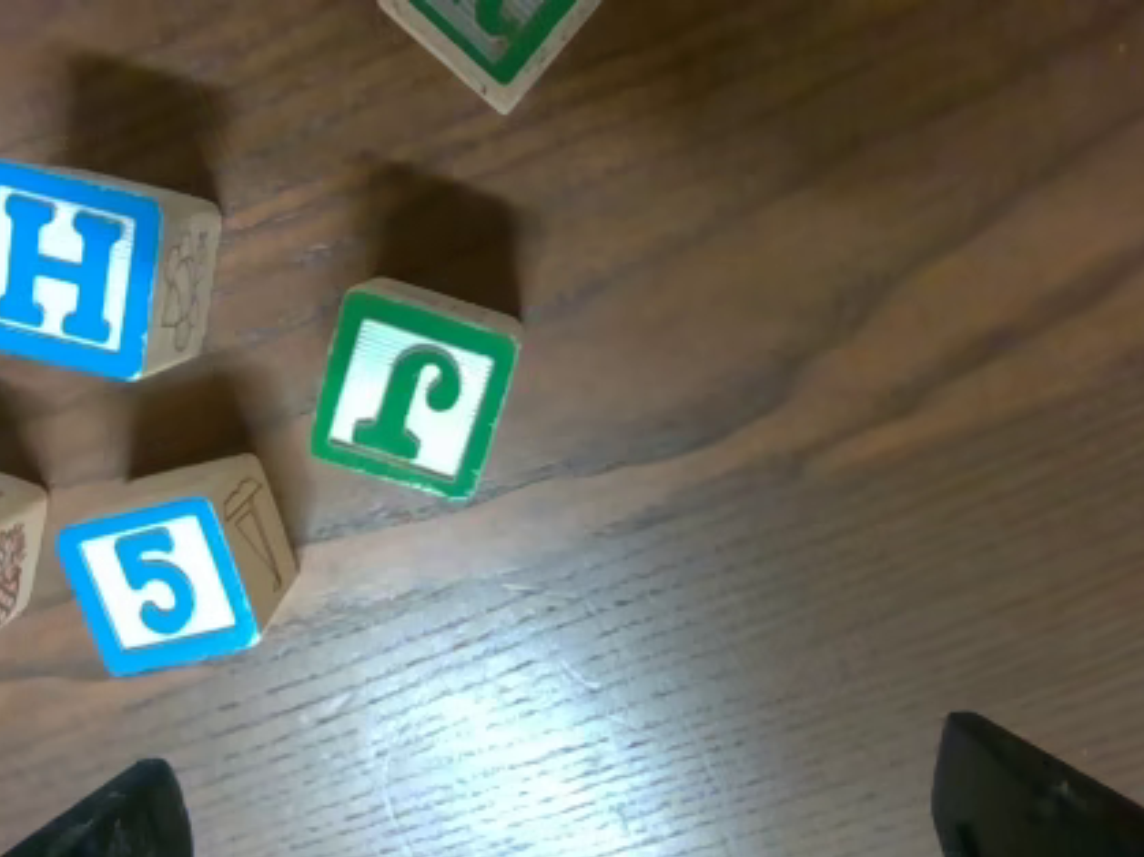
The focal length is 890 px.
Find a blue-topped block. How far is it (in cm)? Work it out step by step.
Pixel: (94, 247)
Endpoints: (74, 369), (102, 175)
Size in the image = sqrt((102 - 74)^2 + (369 - 175)^2) = 196 px
Real size ≈ 3.2 cm
Depth = focal length * real size / size in the image = 890 * 3.2 / 196 = 14.5 cm
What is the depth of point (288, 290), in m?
0.17
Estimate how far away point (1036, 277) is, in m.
0.17
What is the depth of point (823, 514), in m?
0.19
